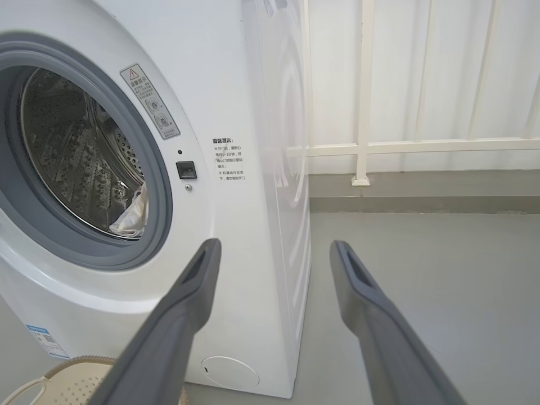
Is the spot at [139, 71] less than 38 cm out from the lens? Yes
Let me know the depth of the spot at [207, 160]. Roughly 27.8 cm
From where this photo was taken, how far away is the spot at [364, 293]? Roughly 7.6 cm
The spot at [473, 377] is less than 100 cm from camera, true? Yes
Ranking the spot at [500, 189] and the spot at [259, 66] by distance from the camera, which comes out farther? The spot at [500, 189]
